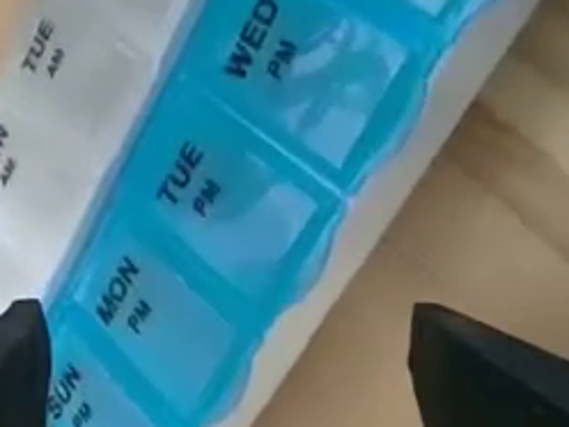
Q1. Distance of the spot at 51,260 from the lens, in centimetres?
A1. The depth is 14.7 centimetres.

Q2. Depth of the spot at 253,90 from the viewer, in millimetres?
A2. Roughly 127 millimetres.

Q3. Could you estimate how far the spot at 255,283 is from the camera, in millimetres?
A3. Approximately 126 millimetres.

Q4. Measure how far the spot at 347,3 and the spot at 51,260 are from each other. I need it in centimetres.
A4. About 7.7 centimetres.

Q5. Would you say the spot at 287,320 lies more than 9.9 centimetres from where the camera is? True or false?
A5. true

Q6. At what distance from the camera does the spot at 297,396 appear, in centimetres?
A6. It's roughly 15.9 centimetres from the lens.

